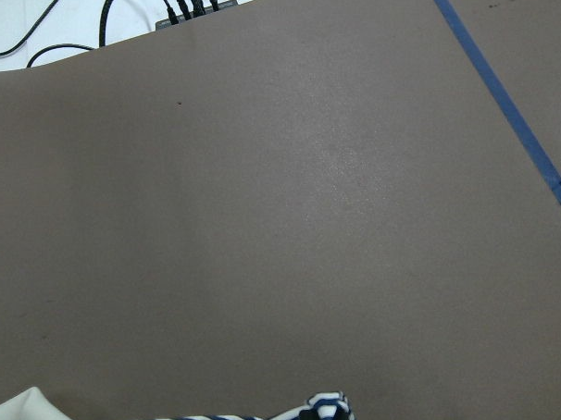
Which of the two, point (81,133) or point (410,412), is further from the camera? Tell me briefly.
point (81,133)

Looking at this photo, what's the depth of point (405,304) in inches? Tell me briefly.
Around 9.6 inches.

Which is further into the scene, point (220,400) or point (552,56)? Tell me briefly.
Farther: point (552,56)

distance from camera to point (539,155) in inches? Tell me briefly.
The depth is 10.7 inches.

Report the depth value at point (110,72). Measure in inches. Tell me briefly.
13.2 inches.

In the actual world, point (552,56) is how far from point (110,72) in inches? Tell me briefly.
approx 12.9 inches

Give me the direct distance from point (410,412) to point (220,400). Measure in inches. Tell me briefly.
Roughly 4.0 inches.

